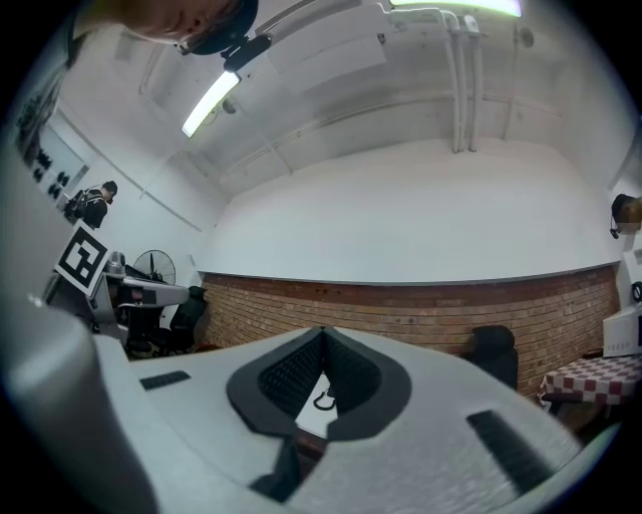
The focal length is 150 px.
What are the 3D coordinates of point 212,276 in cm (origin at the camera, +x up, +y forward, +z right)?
(-39.1, 217.8, -183.9)

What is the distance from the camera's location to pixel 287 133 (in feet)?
5.547

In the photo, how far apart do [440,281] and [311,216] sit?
4.037ft

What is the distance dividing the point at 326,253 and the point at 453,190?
1.181 meters

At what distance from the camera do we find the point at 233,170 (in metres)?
2.354

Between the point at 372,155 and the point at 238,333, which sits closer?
the point at 238,333

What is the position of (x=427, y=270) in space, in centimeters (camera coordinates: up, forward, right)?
(-10.7, 81.8, 64.5)

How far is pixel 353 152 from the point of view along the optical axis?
1.734 m

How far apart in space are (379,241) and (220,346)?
80.45 inches

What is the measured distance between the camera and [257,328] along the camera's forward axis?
4.334 feet

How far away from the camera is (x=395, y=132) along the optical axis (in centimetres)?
136.6

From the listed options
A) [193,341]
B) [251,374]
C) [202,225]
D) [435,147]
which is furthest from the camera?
[202,225]

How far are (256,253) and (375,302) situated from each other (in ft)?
4.391

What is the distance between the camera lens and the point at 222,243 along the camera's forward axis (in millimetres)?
2202

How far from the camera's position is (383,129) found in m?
1.378

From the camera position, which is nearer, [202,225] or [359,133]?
[359,133]

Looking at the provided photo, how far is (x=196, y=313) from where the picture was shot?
1.580 meters

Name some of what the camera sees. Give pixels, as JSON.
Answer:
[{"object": "cord", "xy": [322, 406]}]
